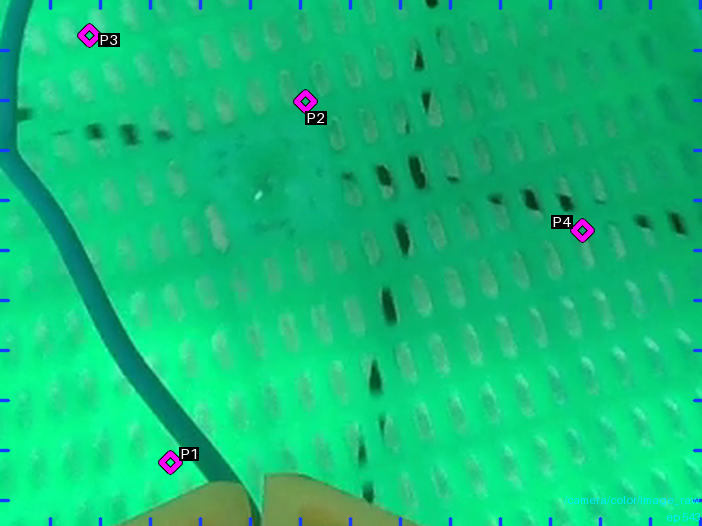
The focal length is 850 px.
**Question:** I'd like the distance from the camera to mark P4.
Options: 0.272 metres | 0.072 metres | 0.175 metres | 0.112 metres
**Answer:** 0.175 metres

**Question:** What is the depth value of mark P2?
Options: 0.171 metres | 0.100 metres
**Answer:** 0.171 metres

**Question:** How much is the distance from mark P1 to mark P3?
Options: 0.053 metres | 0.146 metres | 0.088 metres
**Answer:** 0.088 metres

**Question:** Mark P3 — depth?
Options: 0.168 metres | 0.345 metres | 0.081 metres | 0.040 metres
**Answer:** 0.168 metres

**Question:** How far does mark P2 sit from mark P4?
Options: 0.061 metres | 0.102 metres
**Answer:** 0.061 metres

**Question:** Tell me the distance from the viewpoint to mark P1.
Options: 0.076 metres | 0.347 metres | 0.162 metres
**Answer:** 0.162 metres

